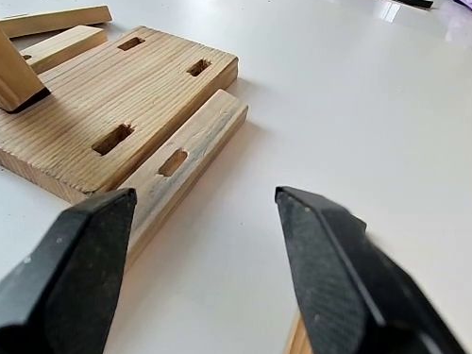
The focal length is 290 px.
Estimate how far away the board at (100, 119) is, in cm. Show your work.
Physical size ≈ 18.6 cm
Edge pixels: (5, 167), (231, 55)
Size in pixels = √((231 - 5)² + (167 - 55)²) = 252 px
Distance from the camera = focal length · physical size / size in pixels = 290 · 18.6 / 252 = 21.4 cm
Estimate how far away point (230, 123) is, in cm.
19.8
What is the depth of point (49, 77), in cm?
20.8
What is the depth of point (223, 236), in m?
0.159
